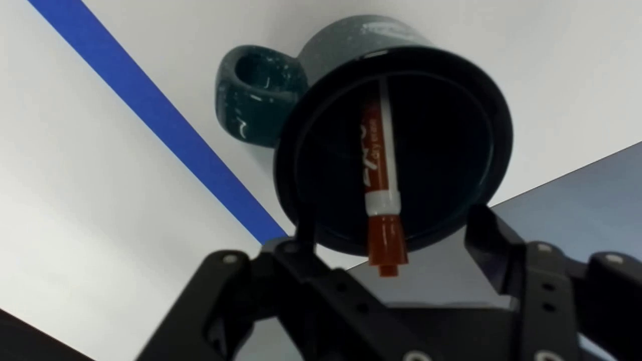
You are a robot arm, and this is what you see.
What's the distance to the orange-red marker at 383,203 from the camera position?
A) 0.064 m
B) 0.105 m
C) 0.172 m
C

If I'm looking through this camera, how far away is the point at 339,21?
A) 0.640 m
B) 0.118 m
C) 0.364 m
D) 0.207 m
D

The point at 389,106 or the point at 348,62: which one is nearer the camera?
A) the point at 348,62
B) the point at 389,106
A

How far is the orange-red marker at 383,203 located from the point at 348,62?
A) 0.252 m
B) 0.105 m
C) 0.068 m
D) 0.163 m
C

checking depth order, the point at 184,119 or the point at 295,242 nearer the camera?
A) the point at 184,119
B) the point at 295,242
B

